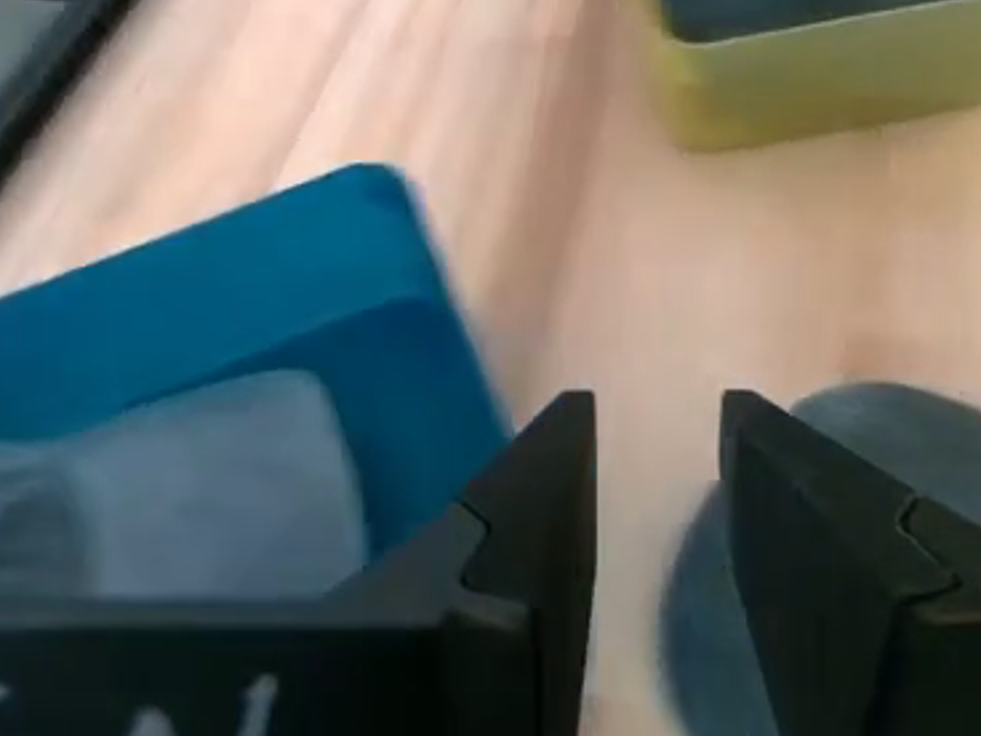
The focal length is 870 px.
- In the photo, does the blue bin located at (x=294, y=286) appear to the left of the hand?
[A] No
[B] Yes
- [B]
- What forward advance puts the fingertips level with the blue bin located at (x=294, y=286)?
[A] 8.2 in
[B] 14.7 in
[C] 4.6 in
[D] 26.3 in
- [A]
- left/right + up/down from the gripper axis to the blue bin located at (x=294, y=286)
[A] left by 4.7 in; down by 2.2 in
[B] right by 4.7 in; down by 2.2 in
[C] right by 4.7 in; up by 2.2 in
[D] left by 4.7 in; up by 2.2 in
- [A]
